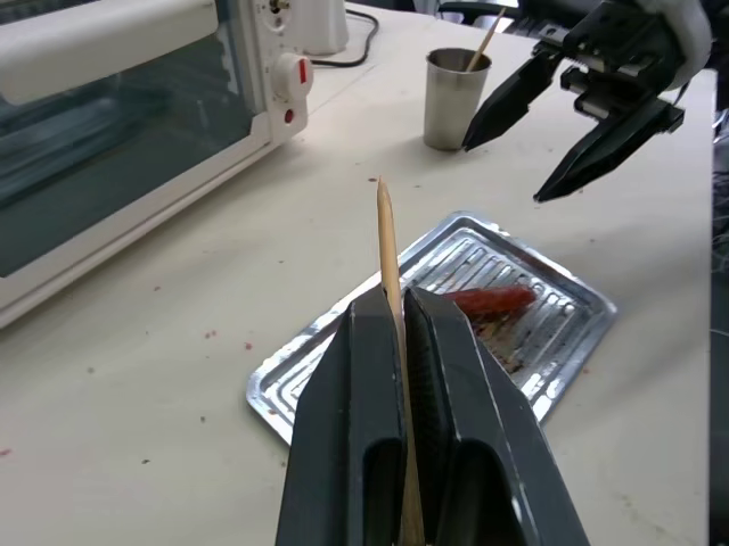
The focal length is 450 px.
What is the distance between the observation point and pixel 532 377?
0.27 m

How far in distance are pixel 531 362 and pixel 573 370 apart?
2.5 centimetres

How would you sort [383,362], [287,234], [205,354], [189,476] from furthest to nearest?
[287,234]
[205,354]
[189,476]
[383,362]

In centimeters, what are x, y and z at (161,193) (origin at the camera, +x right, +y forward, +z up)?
(-16.3, 35.9, 6.7)

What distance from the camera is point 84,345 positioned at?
300 millimetres

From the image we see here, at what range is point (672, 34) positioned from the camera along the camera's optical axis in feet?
0.77

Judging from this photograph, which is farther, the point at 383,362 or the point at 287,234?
the point at 287,234

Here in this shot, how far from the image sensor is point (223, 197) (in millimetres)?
415

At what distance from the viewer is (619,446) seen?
24.4 centimetres

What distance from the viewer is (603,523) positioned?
0.711ft

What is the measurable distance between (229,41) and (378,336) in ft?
1.19

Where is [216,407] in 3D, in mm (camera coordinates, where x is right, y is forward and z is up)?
(-88, 267, -79)

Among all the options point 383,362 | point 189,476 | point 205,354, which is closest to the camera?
point 383,362

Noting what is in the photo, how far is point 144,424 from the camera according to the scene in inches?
10.29

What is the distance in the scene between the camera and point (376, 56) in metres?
0.67

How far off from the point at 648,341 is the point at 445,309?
0.914 feet

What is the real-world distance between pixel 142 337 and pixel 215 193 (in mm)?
165

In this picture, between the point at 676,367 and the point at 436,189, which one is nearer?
the point at 676,367

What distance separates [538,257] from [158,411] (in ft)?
0.93

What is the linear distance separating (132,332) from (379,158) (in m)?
0.29

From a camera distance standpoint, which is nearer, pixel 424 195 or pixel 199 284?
pixel 199 284

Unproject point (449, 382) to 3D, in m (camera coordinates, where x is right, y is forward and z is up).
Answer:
(0.012, 0.065, -0.015)

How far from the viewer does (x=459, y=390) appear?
0.211 feet
